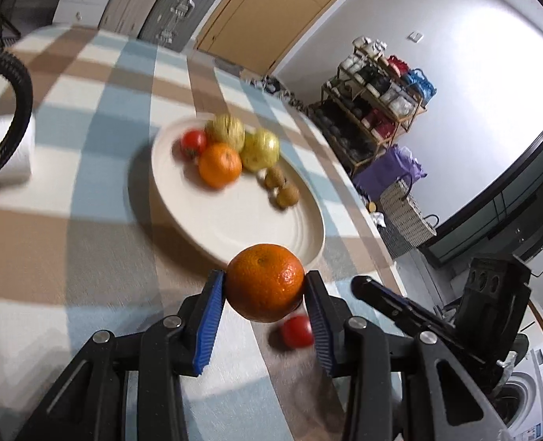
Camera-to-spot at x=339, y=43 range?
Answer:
The spot at x=339, y=43 appears at a camera distance of 181 cm.
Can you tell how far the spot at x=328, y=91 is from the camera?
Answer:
The camera's distance to the spot at x=328, y=91 comes out to 162 cm.
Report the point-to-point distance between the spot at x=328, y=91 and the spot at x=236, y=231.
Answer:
From the spot at x=328, y=91 to the spot at x=236, y=231 it is 178 cm.
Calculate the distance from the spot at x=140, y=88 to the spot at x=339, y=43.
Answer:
The 3D distance between the spot at x=140, y=88 and the spot at x=339, y=43 comes to 233 cm.
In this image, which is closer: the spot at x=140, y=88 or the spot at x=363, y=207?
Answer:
Out of the spot at x=140, y=88 and the spot at x=363, y=207, closest to the camera is the spot at x=140, y=88.
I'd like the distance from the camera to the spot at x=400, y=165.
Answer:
The spot at x=400, y=165 has a depth from the camera of 127 cm.
